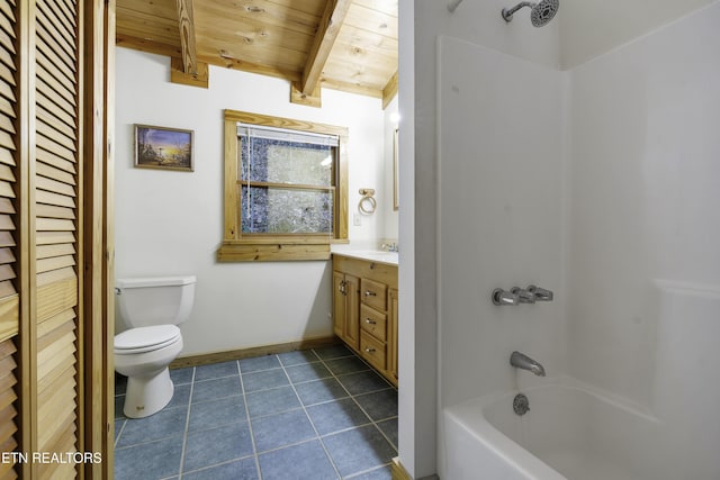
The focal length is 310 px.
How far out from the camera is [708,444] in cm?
98

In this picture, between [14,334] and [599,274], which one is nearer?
[14,334]

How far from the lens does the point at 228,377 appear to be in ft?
7.12

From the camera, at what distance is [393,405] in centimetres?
183

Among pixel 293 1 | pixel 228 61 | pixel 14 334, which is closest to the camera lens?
pixel 14 334

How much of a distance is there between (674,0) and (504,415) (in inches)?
62.8

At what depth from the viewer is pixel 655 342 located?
3.74ft

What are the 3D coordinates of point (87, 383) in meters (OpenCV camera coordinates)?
(-0.77, 0.40, 0.86)

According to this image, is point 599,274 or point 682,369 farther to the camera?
point 599,274

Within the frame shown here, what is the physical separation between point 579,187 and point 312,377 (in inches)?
76.9

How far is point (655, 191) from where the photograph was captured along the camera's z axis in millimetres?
1152

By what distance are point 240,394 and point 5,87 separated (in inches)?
73.3

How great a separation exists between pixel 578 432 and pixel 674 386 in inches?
15.6

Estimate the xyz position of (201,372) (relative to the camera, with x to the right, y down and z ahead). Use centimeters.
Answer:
(-115, 97, 224)

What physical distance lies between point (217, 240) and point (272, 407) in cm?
132

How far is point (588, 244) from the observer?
1339 millimetres

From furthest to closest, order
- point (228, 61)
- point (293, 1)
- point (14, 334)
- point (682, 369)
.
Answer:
1. point (228, 61)
2. point (293, 1)
3. point (682, 369)
4. point (14, 334)

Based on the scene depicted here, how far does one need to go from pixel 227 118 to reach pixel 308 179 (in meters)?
0.78

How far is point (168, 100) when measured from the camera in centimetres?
229

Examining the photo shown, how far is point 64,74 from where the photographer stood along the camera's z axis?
76cm

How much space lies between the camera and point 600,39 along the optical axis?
1.27m

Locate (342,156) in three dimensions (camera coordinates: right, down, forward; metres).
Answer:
(-0.16, -0.75, 2.76)

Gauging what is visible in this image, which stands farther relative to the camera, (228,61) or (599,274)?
(228,61)
